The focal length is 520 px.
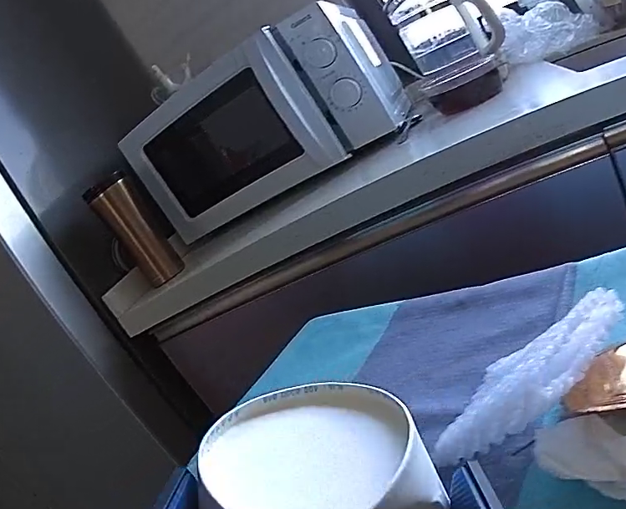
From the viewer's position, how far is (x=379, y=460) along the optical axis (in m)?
0.106

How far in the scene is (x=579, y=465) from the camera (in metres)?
0.177

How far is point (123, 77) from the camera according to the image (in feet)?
3.691

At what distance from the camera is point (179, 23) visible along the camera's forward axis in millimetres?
1153

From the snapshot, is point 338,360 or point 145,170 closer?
point 338,360

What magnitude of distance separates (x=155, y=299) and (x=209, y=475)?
27.82 inches

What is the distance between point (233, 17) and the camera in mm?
1121

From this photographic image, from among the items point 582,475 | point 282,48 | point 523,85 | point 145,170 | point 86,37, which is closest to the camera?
point 582,475

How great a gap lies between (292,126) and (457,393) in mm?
555

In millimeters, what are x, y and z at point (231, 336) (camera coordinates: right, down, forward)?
(-125, 123, 769)

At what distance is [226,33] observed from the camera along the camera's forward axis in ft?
3.741

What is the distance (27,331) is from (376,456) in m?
0.820

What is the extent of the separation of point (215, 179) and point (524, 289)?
64.8 cm

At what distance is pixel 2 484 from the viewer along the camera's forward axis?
42.44 inches

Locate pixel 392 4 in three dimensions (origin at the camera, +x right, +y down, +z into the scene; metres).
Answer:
(0.150, -0.499, 0.921)

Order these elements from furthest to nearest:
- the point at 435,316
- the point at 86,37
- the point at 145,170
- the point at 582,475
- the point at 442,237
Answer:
1. the point at 86,37
2. the point at 145,170
3. the point at 442,237
4. the point at 435,316
5. the point at 582,475

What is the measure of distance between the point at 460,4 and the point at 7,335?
3.300 ft

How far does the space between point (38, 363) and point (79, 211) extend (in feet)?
0.908

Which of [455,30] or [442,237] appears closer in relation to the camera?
[442,237]

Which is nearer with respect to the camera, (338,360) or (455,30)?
(338,360)

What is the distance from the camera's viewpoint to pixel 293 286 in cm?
70.0

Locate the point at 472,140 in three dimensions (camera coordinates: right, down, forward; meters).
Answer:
(0.178, -0.134, 0.555)

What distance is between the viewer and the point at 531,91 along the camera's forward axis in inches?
24.52
